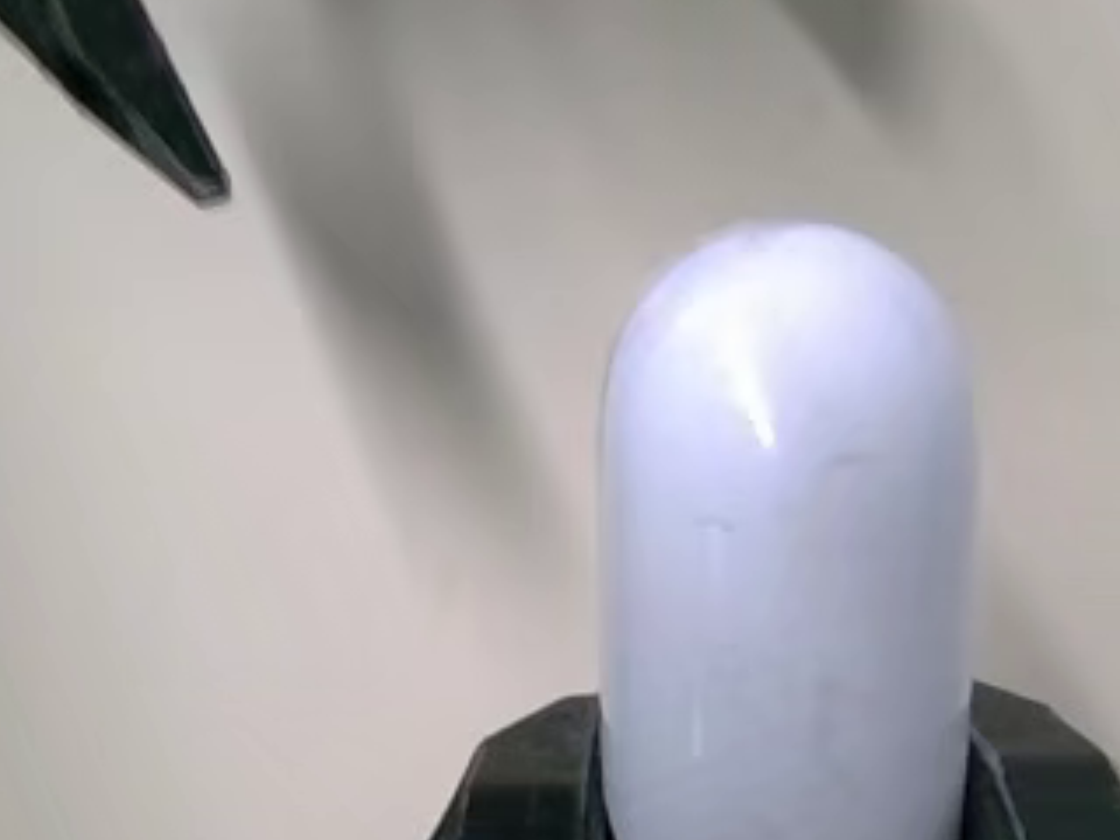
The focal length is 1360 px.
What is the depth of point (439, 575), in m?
0.178
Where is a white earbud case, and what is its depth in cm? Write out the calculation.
Location: (782, 628)
Edges: (604, 666), (968, 682)
Apparent size = √((968 − 604)² + (682 − 666)²) = 364 px
Physical size ≈ 2.0 cm
Depth = focal length × physical size / apparent size = 1360 × 2.0 / 364 = 7.5 cm
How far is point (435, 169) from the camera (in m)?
0.197
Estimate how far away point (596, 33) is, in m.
0.200
